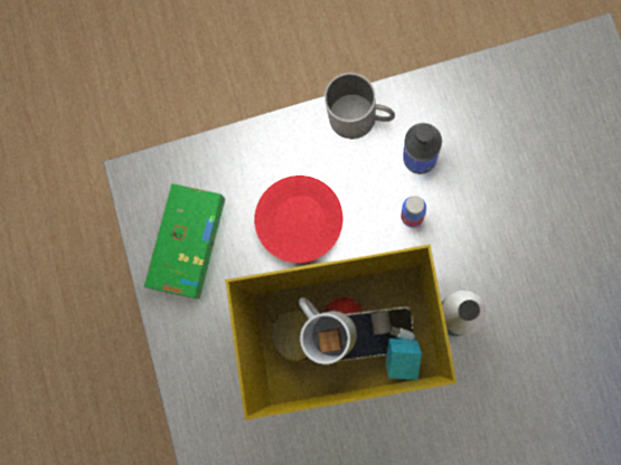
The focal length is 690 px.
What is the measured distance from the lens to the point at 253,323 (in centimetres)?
114.2

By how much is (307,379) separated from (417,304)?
230 millimetres

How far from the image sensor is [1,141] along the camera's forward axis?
2142 mm

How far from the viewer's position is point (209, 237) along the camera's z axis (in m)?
1.20

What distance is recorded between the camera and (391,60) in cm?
207.0

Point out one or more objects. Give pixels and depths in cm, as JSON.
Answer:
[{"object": "bottle", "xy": [413, 210], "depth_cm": 111.4}, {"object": "can", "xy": [289, 334], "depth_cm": 113.4}, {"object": "mug", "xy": [322, 325], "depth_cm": 110.5}]

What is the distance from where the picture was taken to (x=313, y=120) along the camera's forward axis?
125.7cm

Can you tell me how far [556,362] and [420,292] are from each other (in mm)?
261

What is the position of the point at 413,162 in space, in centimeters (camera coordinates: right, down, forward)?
(17.5, -11.9, 116.0)

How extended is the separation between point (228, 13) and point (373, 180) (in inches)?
45.11

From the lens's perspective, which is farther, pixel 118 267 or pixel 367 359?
pixel 118 267

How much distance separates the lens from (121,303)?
202.0cm

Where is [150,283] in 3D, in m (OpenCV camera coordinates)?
(-0.272, 0.087, 1.194)

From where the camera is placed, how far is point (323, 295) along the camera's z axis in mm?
1197

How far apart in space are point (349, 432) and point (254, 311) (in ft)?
0.85

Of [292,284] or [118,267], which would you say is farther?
[118,267]

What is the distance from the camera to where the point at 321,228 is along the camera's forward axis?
1.22 metres
